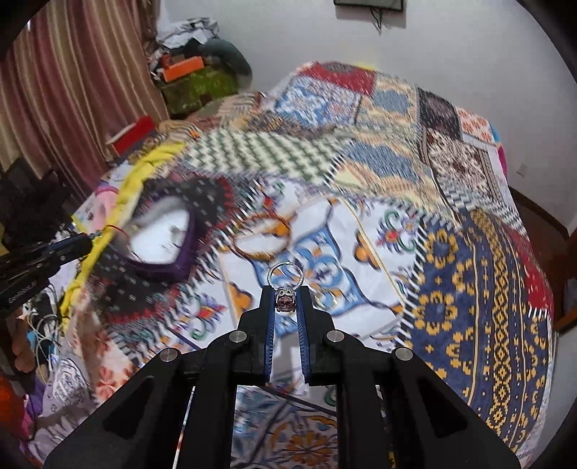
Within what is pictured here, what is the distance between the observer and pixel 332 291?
0.199 metres

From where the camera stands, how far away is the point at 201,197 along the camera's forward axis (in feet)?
0.957

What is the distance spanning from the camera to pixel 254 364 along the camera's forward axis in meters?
0.066

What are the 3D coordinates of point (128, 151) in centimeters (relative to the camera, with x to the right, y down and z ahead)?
(-81.8, -46.7, 92.1)

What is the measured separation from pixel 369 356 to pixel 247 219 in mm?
213

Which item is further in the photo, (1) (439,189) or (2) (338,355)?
(1) (439,189)

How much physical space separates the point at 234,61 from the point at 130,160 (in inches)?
44.18

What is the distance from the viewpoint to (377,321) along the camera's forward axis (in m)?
0.170

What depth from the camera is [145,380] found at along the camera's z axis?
0.160 feet

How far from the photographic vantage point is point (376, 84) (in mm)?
539

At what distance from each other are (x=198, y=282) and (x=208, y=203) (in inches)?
4.50

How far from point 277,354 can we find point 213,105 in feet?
4.028

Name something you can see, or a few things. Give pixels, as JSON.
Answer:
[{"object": "ring", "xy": [285, 289]}]

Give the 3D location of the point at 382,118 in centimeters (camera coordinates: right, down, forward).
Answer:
(26.4, -31.1, 47.4)

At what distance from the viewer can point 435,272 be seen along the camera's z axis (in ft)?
0.579

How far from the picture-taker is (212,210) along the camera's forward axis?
0.907 ft

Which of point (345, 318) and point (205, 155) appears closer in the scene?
point (345, 318)

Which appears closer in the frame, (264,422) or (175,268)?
(264,422)
